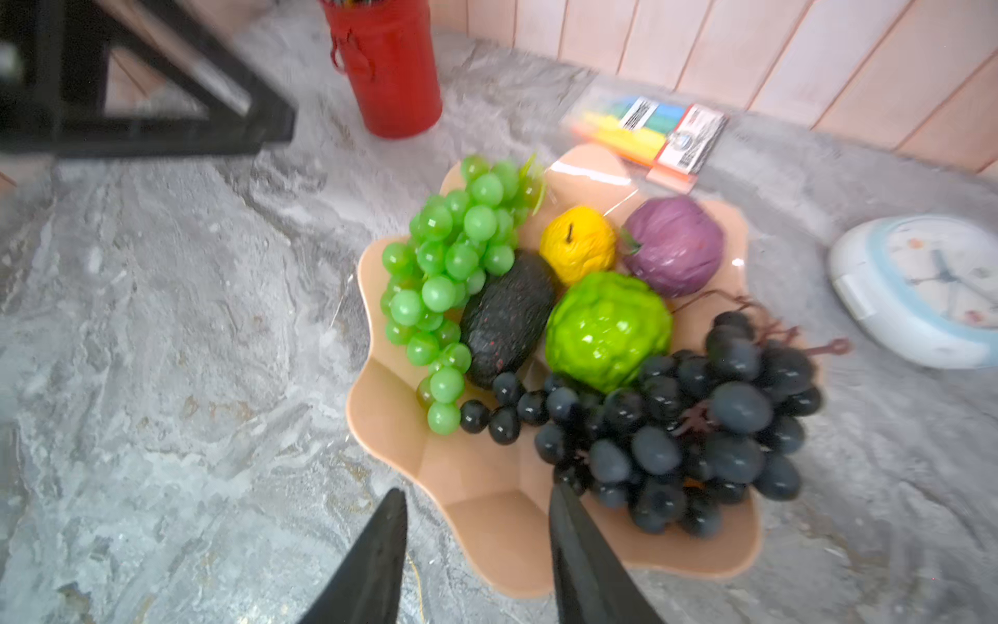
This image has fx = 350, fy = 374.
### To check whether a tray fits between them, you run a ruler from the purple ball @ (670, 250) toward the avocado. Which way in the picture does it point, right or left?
Left

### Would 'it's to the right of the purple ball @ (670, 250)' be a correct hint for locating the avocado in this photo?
No

